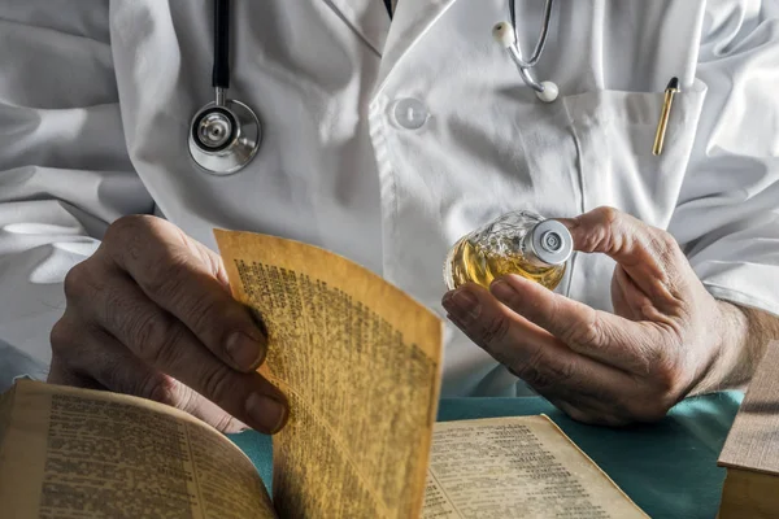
What's the depth to the glass vial near (510, 252)?

63.6 cm

Where along the depth axis is the stethoscope chest piece near (225, 136), counting from the camera?

77.5 cm

closer one? the surface at (187, 143) / the surface at (630, 404)

the surface at (630, 404)

Can you tell if the surface at (719, 418) is more than 50 cm away from the camera?

yes

